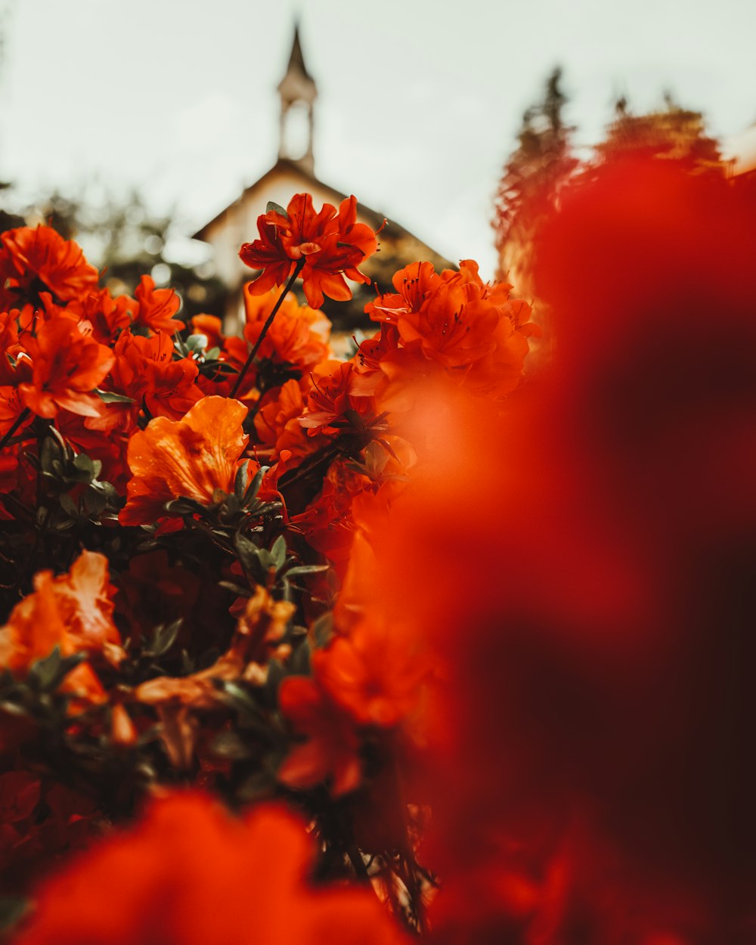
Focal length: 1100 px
the flower stem seen at (268, 325) observed depth: 487mm
dist the red flower seen at (310, 249) to the flower stem seen at (268, 325): 39mm
camera depth of the red flower seen at (310, 249): 491mm
estimated depth of pixel (630, 537): 336mm
sensor-to-pixel (531, 800) distance: 338mm
